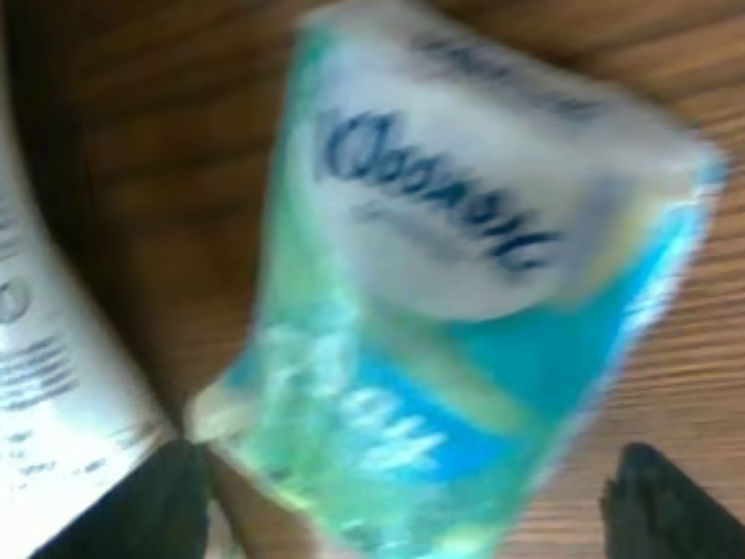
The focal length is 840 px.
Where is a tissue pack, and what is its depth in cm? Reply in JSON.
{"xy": [464, 275], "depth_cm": 9.6}
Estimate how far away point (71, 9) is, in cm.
15.7
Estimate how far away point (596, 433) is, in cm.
13.0
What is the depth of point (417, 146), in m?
0.095
